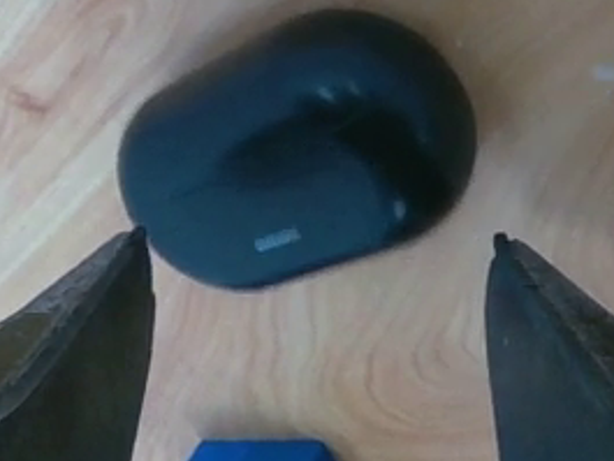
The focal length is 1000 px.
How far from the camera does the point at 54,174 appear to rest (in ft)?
0.697

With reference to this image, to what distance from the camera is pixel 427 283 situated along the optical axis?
0.182 m

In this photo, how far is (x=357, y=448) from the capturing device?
22.3 cm

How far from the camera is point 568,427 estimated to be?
102 millimetres

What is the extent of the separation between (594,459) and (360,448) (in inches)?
5.23

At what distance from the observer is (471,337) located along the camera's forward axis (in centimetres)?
18.6

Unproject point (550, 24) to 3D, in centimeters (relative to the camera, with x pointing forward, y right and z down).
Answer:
(13.9, 3.4, -2.9)

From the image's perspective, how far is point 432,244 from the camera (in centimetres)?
17.6

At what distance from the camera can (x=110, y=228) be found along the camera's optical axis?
0.216 m

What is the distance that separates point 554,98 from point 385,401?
0.086 meters

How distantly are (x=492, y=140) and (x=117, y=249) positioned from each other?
0.061m

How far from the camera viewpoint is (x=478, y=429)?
0.201 metres

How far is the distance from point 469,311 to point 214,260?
48mm

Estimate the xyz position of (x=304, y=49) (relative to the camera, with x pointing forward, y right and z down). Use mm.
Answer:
(143, 0, -26)

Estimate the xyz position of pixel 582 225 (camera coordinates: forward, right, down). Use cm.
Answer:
(15.8, 4.4, -0.1)

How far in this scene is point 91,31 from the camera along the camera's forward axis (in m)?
0.181
